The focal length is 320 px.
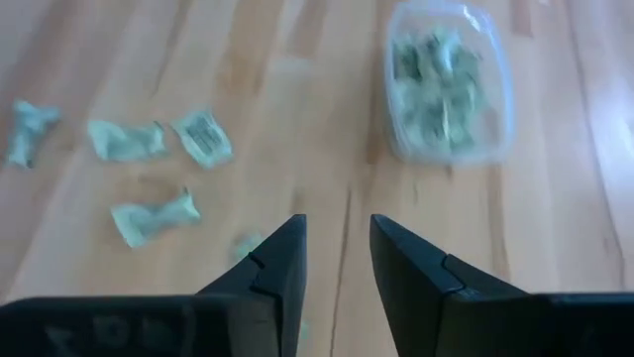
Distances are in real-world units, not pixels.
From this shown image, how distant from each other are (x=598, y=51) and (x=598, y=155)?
126mm

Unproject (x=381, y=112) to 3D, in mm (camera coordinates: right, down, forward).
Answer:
(60, -58, 287)

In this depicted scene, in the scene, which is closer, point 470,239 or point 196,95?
point 470,239

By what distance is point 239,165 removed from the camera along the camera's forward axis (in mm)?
260

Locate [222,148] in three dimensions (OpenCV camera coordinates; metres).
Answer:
(-0.074, -0.024, 0.260)

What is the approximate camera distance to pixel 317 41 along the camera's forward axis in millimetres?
308

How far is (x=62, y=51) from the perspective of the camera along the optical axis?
0.919 feet

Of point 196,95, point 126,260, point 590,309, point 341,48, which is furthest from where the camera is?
point 341,48

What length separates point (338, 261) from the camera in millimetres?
242

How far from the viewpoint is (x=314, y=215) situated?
25.2cm

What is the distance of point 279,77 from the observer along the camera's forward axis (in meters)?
0.290

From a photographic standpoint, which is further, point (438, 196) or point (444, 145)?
point (438, 196)

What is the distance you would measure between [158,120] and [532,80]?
13.83 inches

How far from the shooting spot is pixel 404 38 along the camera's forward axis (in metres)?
0.275

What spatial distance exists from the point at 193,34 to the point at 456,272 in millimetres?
312

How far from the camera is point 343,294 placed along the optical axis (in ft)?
0.768

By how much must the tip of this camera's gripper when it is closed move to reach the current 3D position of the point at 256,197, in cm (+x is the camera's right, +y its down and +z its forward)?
(-5.6, -0.3, 14.3)

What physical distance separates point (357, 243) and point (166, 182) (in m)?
0.154

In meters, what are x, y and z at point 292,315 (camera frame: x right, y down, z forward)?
(-0.005, 0.033, 0.078)

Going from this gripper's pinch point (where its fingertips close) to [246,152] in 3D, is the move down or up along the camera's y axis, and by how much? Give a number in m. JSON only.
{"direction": "up", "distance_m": 0.039}

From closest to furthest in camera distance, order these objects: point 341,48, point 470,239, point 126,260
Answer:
1. point 126,260
2. point 470,239
3. point 341,48

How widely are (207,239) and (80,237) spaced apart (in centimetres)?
9.0

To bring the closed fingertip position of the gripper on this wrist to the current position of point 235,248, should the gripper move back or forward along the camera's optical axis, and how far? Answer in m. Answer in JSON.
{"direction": "forward", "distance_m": 0.129}

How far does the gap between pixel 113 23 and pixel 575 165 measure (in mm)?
441

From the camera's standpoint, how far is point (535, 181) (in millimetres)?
278

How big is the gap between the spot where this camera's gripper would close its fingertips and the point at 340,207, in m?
0.147
